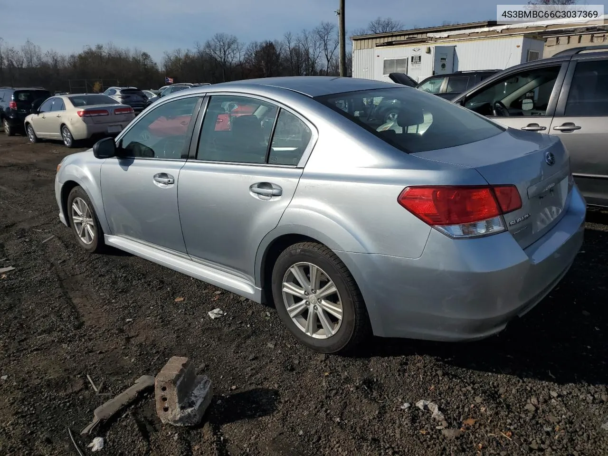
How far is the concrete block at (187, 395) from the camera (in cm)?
246.9
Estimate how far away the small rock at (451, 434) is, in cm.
234.6
